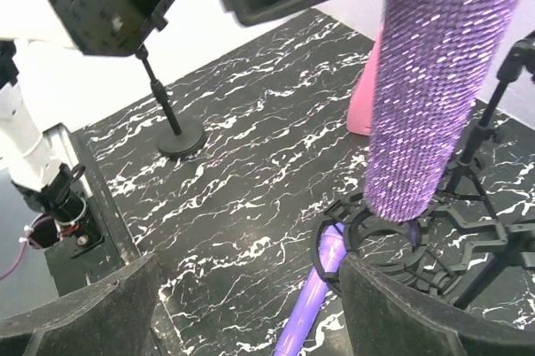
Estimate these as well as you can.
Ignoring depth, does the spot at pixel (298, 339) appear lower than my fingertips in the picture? Yes.
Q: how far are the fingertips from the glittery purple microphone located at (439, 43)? It's 0.104 meters.
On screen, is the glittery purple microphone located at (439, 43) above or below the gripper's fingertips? In the camera image, the glittery purple microphone located at (439, 43) is above the gripper's fingertips.
